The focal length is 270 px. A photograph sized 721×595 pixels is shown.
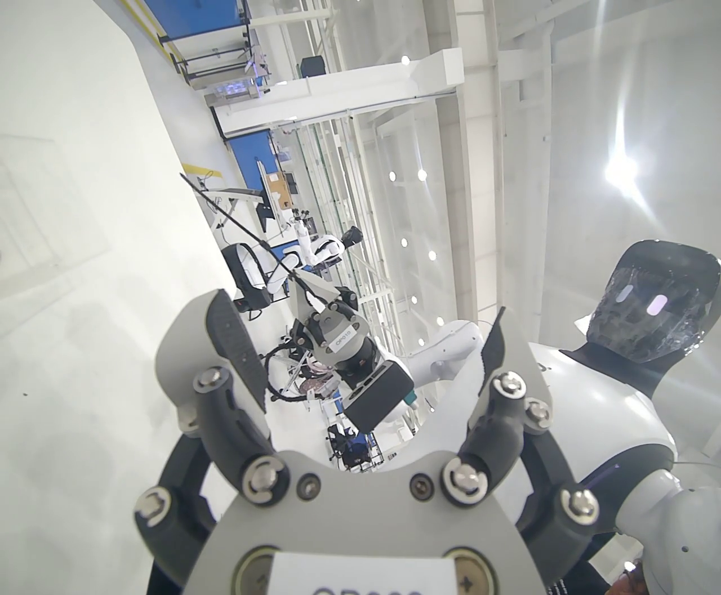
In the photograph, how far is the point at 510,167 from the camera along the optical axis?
3.377 meters

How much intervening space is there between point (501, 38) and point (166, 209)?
4293 millimetres

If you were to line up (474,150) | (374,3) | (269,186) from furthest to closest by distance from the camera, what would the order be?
1. (374,3)
2. (474,150)
3. (269,186)

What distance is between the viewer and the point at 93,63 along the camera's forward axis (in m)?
0.339

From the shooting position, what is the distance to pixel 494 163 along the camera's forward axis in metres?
3.593

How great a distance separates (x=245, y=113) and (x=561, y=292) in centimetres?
489.5

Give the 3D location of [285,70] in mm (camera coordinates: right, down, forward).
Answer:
(-1310, -3717, 4230)

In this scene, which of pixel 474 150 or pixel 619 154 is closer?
pixel 619 154

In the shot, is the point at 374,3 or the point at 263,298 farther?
the point at 374,3

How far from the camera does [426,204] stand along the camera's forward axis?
4640 mm

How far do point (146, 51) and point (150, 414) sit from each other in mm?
3772

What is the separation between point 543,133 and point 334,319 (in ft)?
12.328

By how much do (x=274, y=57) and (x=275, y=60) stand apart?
0.149ft

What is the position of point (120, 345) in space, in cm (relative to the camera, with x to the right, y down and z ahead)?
(-24.3, 4.8, 25.6)

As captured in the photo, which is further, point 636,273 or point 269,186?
point 269,186

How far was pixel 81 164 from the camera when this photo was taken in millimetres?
274

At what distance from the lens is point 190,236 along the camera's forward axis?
524 mm

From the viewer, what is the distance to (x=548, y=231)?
318.0cm

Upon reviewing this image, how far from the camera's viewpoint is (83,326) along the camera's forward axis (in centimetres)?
22.0

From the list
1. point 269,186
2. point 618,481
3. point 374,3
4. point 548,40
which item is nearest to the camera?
point 618,481

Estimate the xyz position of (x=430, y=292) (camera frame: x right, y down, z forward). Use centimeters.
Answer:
(131.1, -11.0, 535.7)

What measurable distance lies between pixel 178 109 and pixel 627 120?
4445mm

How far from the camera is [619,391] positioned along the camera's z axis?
1.205 feet
